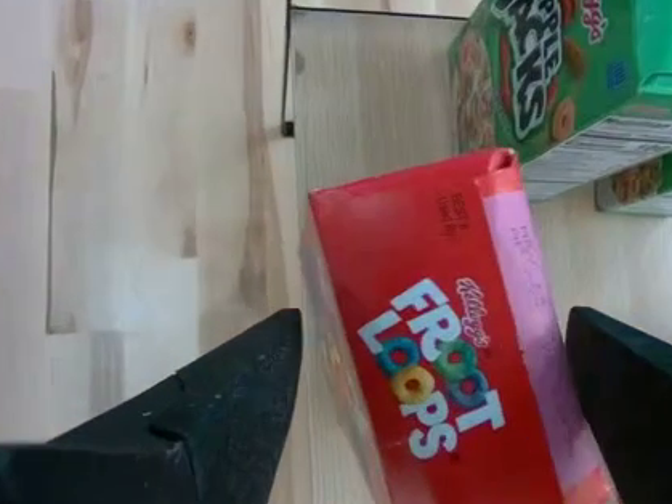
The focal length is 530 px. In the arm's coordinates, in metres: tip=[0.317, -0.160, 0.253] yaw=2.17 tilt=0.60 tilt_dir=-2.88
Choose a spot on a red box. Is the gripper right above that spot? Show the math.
Red box: at (448, 361)
Spot straight below the gripper: (449, 338)
Gap right in the picture ~ -0.006 m
Gap up in the picture ~ -0.005 m
Picture right, in the arm's axes = (cos(yaw), sin(yaw)) = (cos(2.17), sin(2.17)) = (-0.564, 0.826)
Picture up, in the arm's axes = (-sin(yaw), cos(yaw)) = (-0.826, -0.564)
Move = gap right * picture right + gap up * picture up = -0.006 * (-0.564, 0.826) + (-0.005) * (-0.826, -0.564) = (0.008, -0.002) m
Goal = tip + move = (0.317, -0.160) + (0.008, -0.002) = (0.325, -0.162) m
Length of the move = sqrt(0.008**2 + (-0.002)**2) = 0.008 m
Lined up (within 0.02 m)? 0.008 < 0.02, so yes
